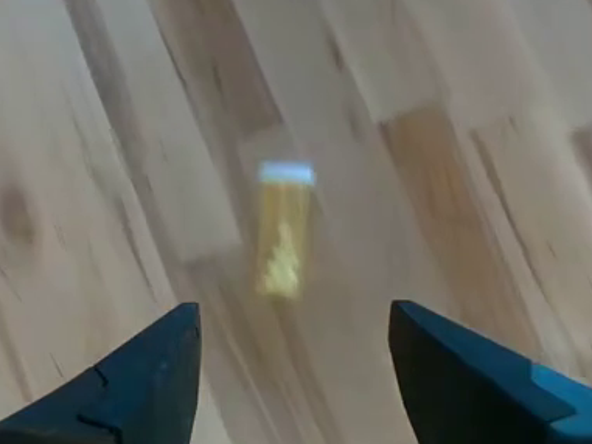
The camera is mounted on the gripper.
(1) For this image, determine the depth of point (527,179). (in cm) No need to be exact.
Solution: 28 centimetres.
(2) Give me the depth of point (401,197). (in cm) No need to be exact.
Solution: 27 centimetres.
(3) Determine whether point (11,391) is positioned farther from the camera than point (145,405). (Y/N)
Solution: Y.
